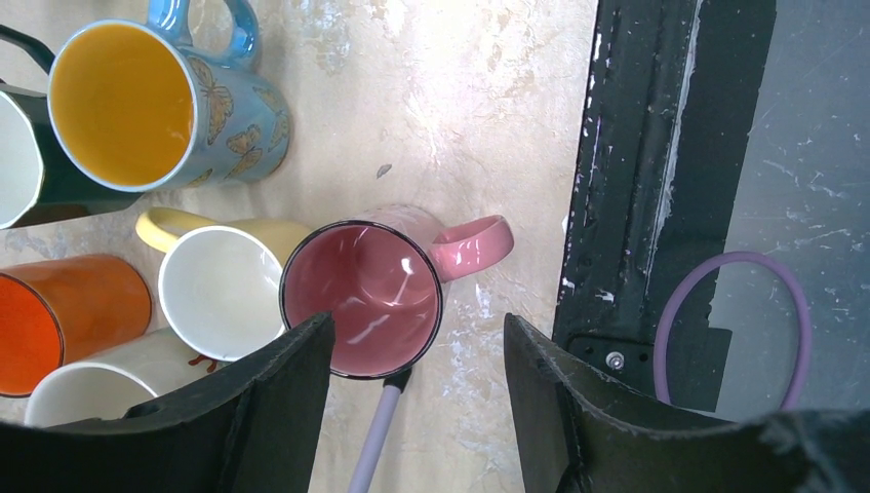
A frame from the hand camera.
(1) To move the blue butterfly mug at [133, 103] toward the middle of the image, do I slide it right or left?
Solution: right
(2) If the image is covered over from the bottom upward, is the upright pink mug at [364, 298] hidden before the blue butterfly mug at [133, 103]?
Solution: yes
(3) Which way, right or left, is the correct direction to pan the camera to centre the blue butterfly mug at [133, 103]?
Solution: left
(4) If you pan a magnifier downward starting at the photo's top edge, which of the blue butterfly mug at [133, 103] or the upright pink mug at [364, 298] does it pass over first?
Solution: the blue butterfly mug
(5) Moving leftward in the image from the upright pink mug at [364, 298], is the gripper heading away from or toward the yellow handle at [156, 235]?
Solution: toward
(6) Counting objects from the left edge of the photo, would the upright pink mug at [364, 298] be counted before the yellow handle at [156, 235]?
Solution: no
